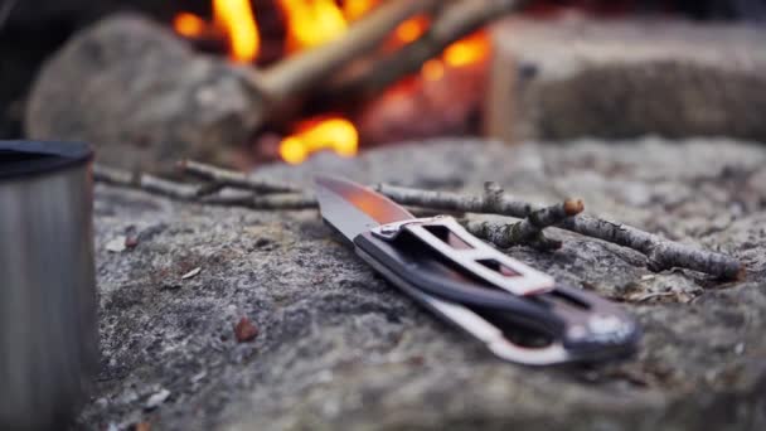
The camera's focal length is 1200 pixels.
Input: how far away is the folding knife at pixel x=475, y=282 from the camera in this shot
Output: 17.7 inches
Input: Compute the depth of pixel x=694, y=276 in camera coordinates.
Output: 19.9 inches
Input: More than 10 inches between the camera and the knife handle at pixel x=488, y=299? True or false?
Output: True
